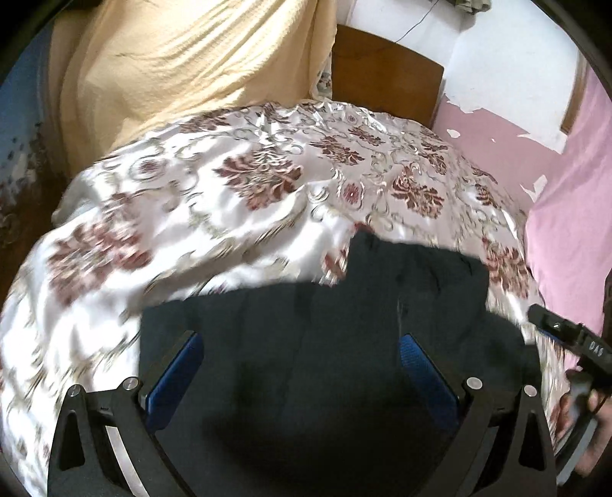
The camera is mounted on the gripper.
closest to lens, the slippery satin floral bedspread at pixel (230, 191) or the surface at (204, 257): The surface at (204, 257)
closest to lens, the surface at (406, 149) or the surface at (327, 270): The surface at (327, 270)
closest to lens, the surface at (246, 71) or the surface at (228, 172): The surface at (228, 172)
closest to lens, the surface at (337, 360) or the surface at (266, 95): The surface at (337, 360)
straight-line distance the slippery satin floral bedspread at pixel (230, 191) to the surface at (337, 360): 28 cm
